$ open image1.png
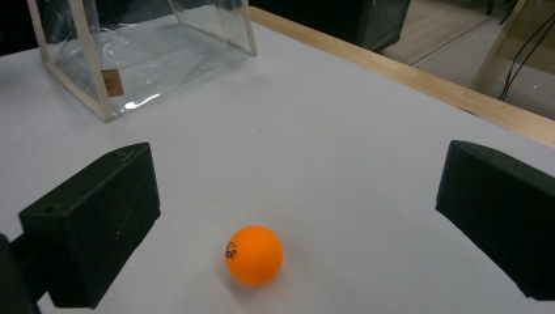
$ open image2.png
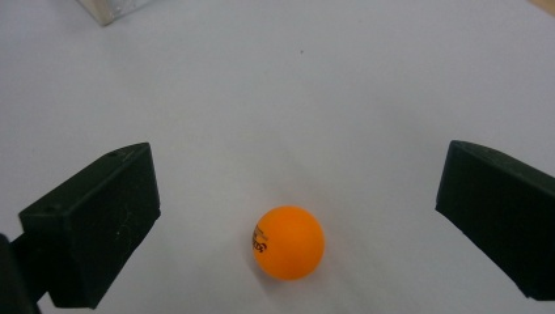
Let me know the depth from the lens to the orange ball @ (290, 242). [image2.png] About 143 millimetres from the camera.
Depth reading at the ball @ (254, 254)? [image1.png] It's about 185 millimetres away.
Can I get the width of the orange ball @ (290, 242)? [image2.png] Looks like 39 millimetres.
